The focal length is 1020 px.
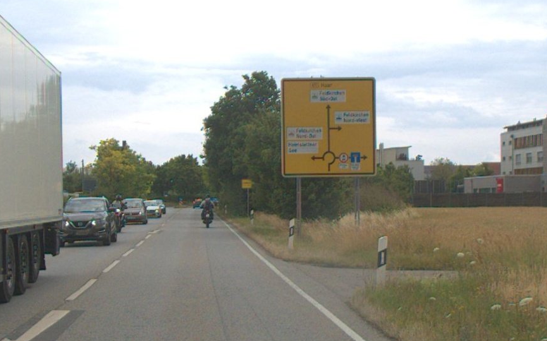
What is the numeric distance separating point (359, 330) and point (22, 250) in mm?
6803

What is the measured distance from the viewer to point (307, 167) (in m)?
38.0

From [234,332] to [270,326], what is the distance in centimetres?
70

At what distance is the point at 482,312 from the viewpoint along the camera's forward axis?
500 inches

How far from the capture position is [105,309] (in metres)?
13.8

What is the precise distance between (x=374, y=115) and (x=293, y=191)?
641 centimetres

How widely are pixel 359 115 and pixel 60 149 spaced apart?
63.3 ft

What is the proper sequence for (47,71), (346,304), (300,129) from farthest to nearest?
1. (300,129)
2. (47,71)
3. (346,304)

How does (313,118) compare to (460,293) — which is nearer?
(460,293)

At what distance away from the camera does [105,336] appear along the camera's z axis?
11.3m

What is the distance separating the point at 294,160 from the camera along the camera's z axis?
1493 inches

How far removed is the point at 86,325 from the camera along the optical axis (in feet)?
39.9

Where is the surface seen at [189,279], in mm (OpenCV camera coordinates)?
(-1588, 1970, 19201)

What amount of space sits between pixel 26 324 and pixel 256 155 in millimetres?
37565

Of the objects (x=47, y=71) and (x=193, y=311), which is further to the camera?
(x=47, y=71)

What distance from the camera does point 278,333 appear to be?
11.7m

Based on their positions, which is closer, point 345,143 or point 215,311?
point 215,311

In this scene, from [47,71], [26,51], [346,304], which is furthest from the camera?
[47,71]

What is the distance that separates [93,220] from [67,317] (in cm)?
2151

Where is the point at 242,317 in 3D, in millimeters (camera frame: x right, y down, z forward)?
(-405, 1822, 13226)

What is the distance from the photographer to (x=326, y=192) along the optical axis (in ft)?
142

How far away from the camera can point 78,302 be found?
14.8m

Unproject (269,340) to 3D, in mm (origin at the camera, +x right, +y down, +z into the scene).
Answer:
(-43, 1761, 11048)
